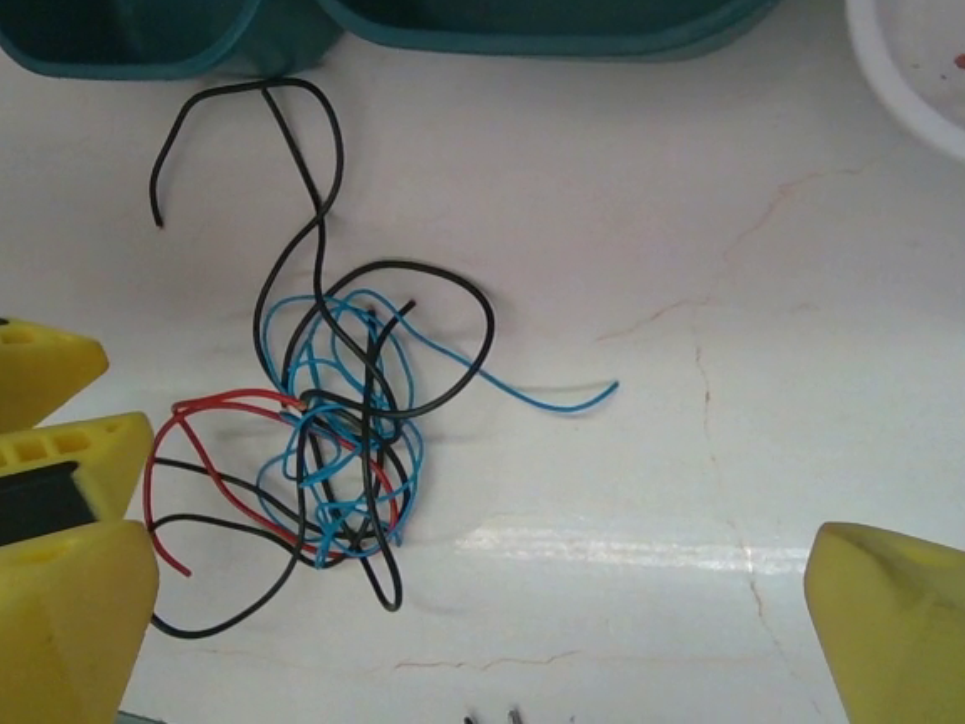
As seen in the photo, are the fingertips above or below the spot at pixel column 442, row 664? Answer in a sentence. In the photo, the fingertips are above the spot at pixel column 442, row 664.
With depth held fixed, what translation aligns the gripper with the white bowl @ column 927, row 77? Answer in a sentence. Slide 13.3 cm right and 5.0 cm up.
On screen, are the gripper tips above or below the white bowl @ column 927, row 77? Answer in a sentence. The gripper tips appear below the white bowl @ column 927, row 77 in the camera image.
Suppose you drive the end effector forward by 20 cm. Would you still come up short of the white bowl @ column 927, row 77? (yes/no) no
